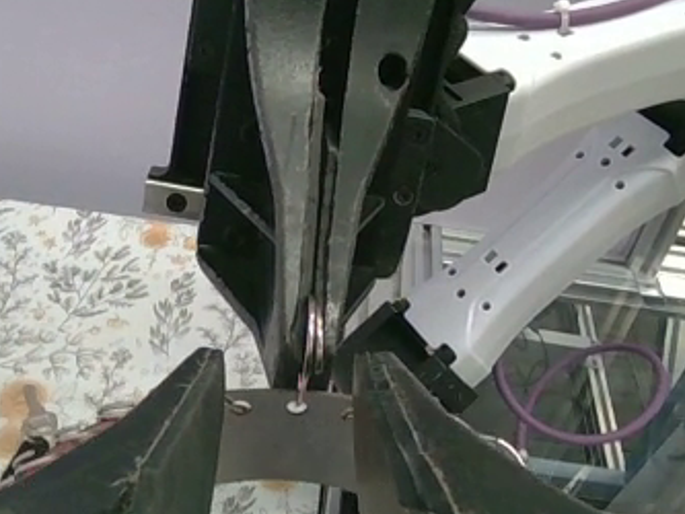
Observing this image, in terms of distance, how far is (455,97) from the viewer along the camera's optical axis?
345 millimetres

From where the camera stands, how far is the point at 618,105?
1.369 feet

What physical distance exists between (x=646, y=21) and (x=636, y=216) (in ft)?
0.43

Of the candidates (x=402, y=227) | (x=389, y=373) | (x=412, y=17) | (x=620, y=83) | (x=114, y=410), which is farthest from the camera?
(x=114, y=410)

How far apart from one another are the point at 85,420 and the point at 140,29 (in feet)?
1.18

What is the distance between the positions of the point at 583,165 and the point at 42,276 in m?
0.48

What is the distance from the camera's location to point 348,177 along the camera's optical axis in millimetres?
181

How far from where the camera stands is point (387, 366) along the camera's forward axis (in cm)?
13.1

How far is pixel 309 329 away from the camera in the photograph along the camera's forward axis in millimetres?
163

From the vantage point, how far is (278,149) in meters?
0.18

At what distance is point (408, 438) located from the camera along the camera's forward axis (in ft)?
0.33

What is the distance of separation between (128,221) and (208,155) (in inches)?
23.61

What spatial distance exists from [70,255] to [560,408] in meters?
0.47

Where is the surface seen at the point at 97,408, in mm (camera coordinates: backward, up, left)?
(-619, -119, 193)

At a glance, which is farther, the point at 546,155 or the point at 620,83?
the point at 546,155

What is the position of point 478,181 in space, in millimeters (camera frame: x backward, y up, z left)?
(-351, 32, -59)

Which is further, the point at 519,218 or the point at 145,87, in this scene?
the point at 145,87

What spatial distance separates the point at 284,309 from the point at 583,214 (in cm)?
37.0

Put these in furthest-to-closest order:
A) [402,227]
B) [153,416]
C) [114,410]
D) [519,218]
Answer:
1. [114,410]
2. [519,218]
3. [402,227]
4. [153,416]

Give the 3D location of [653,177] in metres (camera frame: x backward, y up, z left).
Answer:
(-0.486, 0.047, -0.185)

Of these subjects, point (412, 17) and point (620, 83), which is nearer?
point (412, 17)

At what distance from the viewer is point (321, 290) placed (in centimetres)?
16.9

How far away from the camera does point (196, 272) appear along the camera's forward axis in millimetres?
754
